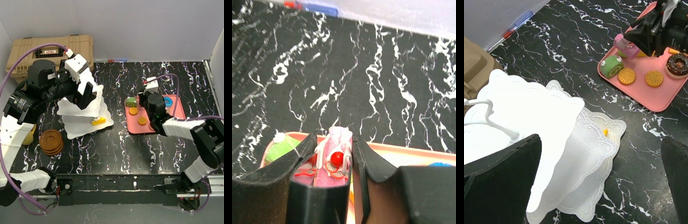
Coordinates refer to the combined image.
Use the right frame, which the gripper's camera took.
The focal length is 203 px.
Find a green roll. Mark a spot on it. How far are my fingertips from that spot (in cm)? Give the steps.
Where the fingertips would meet: at (600, 137), depth ≈ 14.9 cm
Green roll: at (611, 66), depth ≈ 51.9 cm
Ahead = object depth - fingertip depth = 51.9 - 14.9 = 37.0 cm
Right of the fingertips ≈ 2.2 cm
Down from the fingertips ≈ -14.0 cm
Distance = sqrt(ahead^2 + right^2 + down^2) = sqrt(37.0^2 + 2.2^2 + (-14.0)^2) = 39.6 cm
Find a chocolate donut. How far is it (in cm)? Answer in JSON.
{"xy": [679, 64], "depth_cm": 54.1}
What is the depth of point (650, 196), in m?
0.47
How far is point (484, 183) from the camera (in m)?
0.08
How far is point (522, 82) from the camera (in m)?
0.28
